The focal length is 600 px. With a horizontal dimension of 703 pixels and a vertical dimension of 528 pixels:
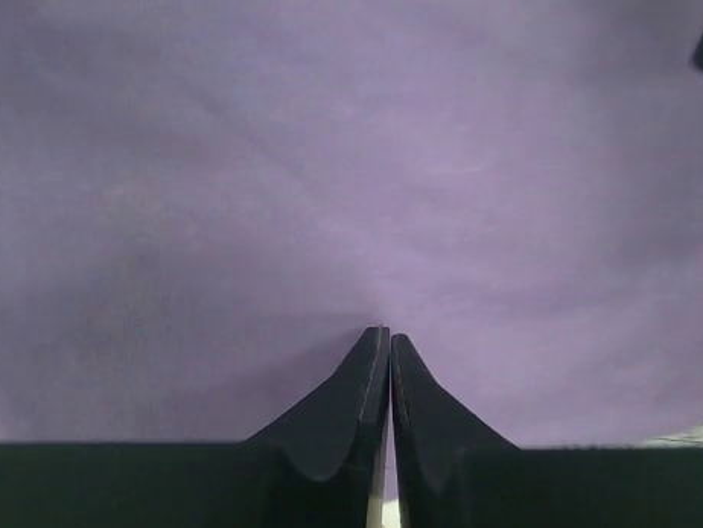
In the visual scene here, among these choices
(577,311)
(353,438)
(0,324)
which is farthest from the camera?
(577,311)

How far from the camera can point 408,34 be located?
143mm

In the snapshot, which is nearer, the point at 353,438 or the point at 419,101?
the point at 353,438

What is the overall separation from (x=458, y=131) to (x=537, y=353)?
0.229 ft

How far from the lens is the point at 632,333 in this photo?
7.08 inches

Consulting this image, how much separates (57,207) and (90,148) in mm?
16

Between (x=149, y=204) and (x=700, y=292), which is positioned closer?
(x=149, y=204)

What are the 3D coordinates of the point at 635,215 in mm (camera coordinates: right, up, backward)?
(84, 14, -172)

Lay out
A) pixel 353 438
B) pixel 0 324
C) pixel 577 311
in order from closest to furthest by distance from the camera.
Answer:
pixel 353 438 < pixel 0 324 < pixel 577 311

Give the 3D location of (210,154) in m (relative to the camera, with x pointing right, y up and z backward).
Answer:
(-0.033, 0.025, -0.142)

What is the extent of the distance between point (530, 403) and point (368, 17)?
0.385ft

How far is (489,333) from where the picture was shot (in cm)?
17.0

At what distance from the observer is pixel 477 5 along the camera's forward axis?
5.69 inches

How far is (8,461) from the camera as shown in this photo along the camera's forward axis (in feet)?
0.112

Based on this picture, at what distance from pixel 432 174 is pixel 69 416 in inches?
4.26

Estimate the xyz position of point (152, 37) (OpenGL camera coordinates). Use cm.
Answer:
(-4.2, 4.9, -13.1)

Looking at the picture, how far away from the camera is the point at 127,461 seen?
0.034 m

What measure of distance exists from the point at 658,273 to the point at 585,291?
0.026 m

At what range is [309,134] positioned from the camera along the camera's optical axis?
14.5cm

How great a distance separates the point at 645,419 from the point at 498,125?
0.110m

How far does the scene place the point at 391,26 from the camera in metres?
0.142

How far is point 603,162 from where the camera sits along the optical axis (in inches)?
6.49
